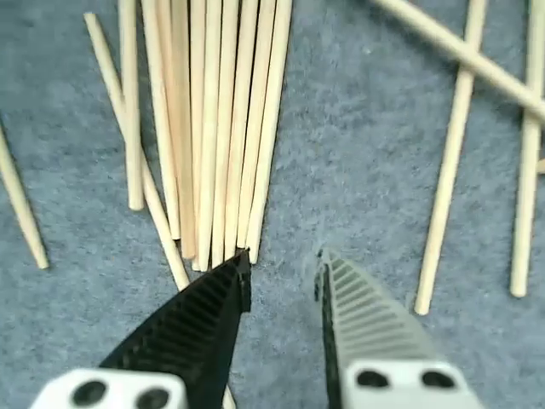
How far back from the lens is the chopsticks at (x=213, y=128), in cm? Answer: Roughly 15 cm.
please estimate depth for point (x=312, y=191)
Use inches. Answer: Roughly 6 in.
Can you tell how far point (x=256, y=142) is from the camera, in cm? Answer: Roughly 15 cm.
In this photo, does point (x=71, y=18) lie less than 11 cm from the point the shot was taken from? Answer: No.
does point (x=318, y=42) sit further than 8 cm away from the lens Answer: Yes.
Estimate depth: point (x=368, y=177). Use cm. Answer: Roughly 15 cm.
